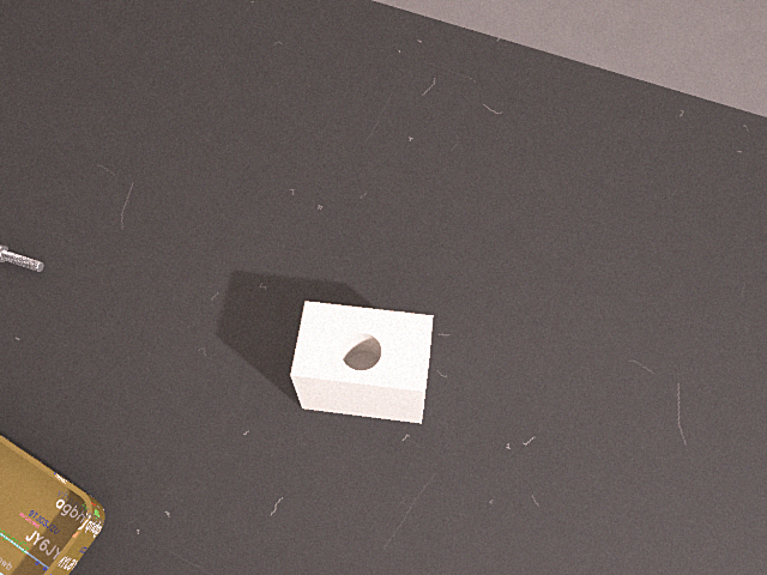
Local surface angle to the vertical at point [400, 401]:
0 degrees
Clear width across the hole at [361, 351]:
2 cm
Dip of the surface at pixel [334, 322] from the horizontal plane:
0 degrees
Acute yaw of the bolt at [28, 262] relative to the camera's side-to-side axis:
20 degrees
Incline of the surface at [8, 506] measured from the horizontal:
0 degrees
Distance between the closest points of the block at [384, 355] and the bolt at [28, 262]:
16 cm
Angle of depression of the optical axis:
63 degrees
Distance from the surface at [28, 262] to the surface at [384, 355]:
22 cm
